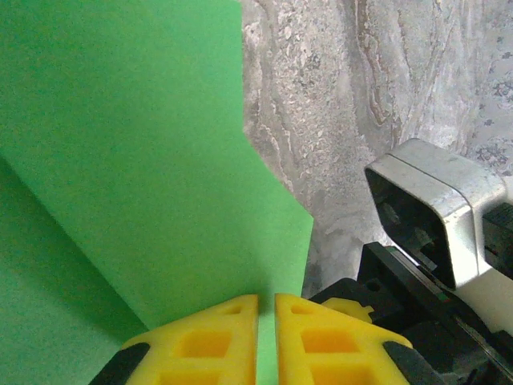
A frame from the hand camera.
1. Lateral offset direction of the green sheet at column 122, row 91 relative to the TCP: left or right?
left
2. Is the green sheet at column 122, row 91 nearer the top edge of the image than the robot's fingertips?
yes
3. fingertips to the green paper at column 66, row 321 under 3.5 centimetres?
no
